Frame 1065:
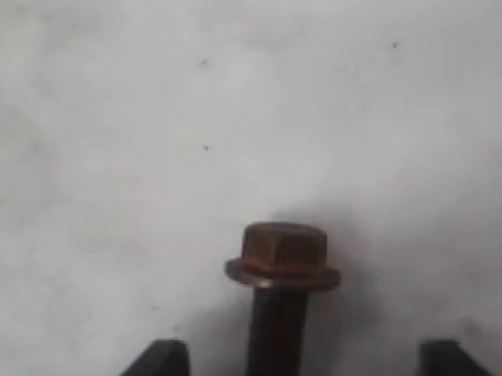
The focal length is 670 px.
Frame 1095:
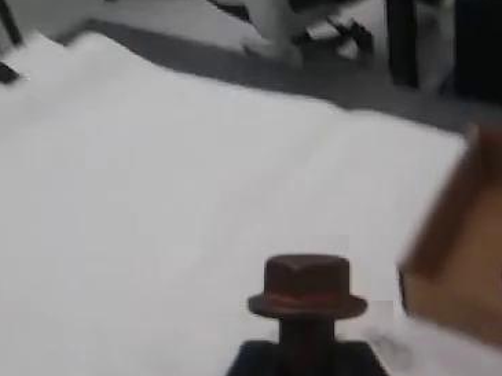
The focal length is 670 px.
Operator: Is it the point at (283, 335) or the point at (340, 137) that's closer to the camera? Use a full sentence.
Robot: Comparing the point at (283, 335) and the point at (340, 137), the smaller distance from the camera belongs to the point at (283, 335).
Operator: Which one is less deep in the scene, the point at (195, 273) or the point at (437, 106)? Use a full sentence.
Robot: Comparing the point at (195, 273) and the point at (437, 106), the smaller distance from the camera belongs to the point at (195, 273).
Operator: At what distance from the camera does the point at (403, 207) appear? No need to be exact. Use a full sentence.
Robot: The distance between the lens and the point at (403, 207) is 51 cm.
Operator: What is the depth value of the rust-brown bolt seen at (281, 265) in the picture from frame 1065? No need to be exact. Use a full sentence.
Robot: The rust-brown bolt seen at (281, 265) in the picture from frame 1065 sits 11 cm from the camera.
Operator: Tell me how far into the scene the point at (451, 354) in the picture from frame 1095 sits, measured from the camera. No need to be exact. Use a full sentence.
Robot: The range from the camera to the point at (451, 354) in the picture from frame 1095 is 40 cm.
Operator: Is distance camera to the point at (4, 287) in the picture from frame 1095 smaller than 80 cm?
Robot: Yes.
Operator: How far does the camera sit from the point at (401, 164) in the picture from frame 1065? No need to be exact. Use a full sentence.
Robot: The distance from the camera to the point at (401, 164) in the picture from frame 1065 is 13 cm.
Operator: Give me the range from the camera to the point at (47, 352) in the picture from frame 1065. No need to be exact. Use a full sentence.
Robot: In camera coordinates, the point at (47, 352) in the picture from frame 1065 has a depth of 14 cm.
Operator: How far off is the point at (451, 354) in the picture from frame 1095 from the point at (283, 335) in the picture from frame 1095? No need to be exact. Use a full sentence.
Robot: The point at (283, 335) in the picture from frame 1095 and the point at (451, 354) in the picture from frame 1095 are 33 cm apart.
